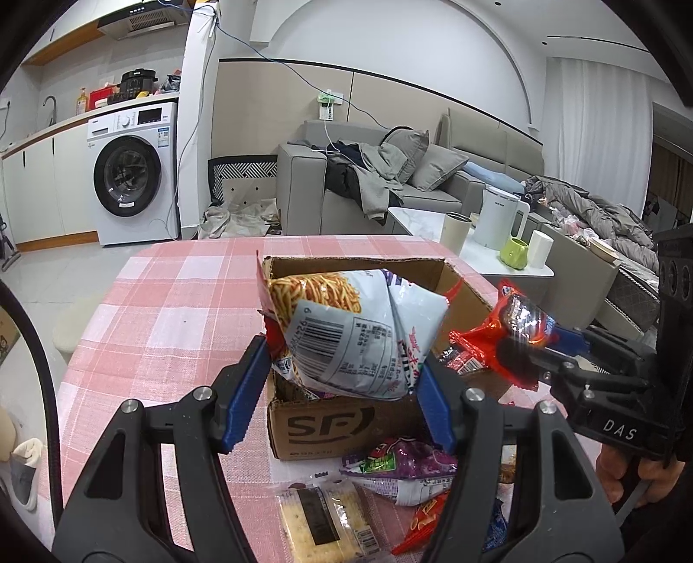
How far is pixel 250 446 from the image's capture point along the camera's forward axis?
0.617ft

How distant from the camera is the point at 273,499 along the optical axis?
0.487 ft

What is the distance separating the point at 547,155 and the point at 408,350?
4135 mm

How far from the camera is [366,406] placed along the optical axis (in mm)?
137

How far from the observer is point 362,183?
1411mm

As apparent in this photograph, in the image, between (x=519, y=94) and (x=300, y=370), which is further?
(x=519, y=94)

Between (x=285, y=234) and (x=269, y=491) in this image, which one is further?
(x=285, y=234)

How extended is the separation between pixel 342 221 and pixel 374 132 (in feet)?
3.263

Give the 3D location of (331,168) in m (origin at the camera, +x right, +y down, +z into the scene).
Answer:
(-0.056, -0.587, 1.378)

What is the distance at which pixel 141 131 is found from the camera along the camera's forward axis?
3.400 feet

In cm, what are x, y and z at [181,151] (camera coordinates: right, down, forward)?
(-93.2, -71.9, 122.2)

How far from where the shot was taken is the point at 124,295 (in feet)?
1.064

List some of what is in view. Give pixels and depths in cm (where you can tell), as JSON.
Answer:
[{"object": "red cookie packet", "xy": [516, 321], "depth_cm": 13.3}, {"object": "open cardboard box", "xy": [329, 427], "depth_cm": 14.5}, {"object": "purple bag", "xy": [403, 468], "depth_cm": 13.7}, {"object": "white noodle-snack bag", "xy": [347, 338], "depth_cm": 8.1}, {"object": "pink checked tablecloth", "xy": [173, 312], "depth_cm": 31.9}, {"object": "cracker pack", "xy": [325, 520]}]

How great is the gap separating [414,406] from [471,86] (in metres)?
3.161

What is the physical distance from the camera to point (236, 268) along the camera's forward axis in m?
0.439

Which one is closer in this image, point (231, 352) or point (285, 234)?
point (231, 352)

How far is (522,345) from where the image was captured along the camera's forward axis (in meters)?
0.121

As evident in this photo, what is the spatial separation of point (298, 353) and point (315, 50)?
2.430 meters
